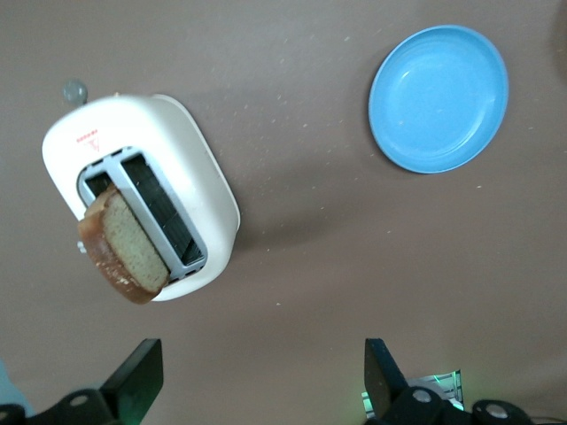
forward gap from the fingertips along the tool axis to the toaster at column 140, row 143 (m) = 0.182
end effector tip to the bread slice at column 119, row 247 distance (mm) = 202
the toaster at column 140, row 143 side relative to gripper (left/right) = left
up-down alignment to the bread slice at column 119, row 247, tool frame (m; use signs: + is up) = 0.022
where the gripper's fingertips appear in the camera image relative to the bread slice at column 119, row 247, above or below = below
